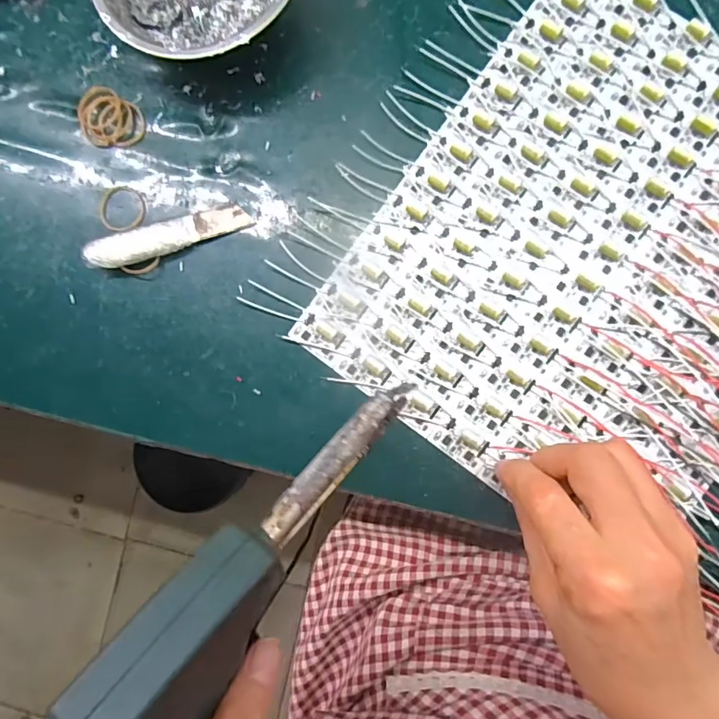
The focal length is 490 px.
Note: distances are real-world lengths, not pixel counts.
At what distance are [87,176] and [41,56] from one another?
0.095 m

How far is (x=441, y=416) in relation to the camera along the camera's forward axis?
0.289m

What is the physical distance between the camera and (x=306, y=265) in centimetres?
29.8

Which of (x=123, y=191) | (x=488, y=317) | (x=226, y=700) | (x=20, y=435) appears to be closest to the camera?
(x=226, y=700)

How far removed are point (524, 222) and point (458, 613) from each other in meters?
0.274

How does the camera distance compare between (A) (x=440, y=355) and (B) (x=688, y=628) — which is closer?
(B) (x=688, y=628)

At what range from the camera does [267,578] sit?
0.177 m

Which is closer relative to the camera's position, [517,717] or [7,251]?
[517,717]

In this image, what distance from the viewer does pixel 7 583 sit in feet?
3.716

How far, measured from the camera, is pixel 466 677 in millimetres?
315

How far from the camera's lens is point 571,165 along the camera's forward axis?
287mm

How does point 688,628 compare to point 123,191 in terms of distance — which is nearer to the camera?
point 688,628

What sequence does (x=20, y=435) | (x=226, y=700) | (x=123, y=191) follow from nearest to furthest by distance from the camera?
(x=226, y=700), (x=123, y=191), (x=20, y=435)

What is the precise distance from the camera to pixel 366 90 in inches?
11.83

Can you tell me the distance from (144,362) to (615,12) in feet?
1.162

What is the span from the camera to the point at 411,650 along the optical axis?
1.078 feet

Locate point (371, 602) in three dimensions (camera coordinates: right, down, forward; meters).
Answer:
(0.009, 0.189, 0.380)

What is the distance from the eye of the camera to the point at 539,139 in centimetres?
29.0

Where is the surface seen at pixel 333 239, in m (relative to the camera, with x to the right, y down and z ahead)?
(-0.016, -0.074, 0.298)

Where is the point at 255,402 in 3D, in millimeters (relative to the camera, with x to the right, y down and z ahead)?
(-64, 27, 301)

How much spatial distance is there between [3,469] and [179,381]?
3.558 ft

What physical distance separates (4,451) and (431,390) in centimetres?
117.6

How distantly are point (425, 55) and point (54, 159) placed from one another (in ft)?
0.809
